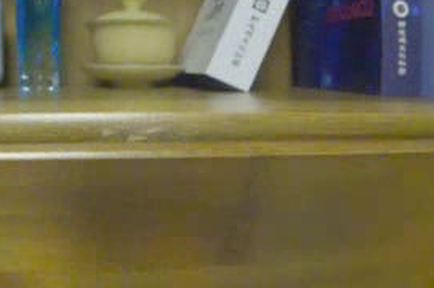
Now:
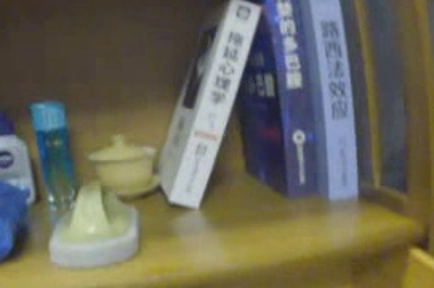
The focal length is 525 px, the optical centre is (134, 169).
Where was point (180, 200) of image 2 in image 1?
[220, 76]
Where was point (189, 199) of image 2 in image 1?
[236, 75]
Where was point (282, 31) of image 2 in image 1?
out of view
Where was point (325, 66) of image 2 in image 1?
out of view
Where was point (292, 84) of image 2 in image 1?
out of view
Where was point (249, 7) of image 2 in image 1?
out of view
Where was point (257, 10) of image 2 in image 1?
out of view
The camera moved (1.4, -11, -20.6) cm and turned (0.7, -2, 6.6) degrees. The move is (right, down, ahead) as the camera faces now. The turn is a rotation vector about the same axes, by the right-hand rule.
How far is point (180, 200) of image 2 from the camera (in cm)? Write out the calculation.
Match in image 1: (220, 76)
Lens distortion: too large to triangulate
Depth ≈ 55.3 cm
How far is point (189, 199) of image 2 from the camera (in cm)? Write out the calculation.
Match in image 1: (236, 75)
Lens distortion: too large to triangulate
Depth ≈ 55.3 cm
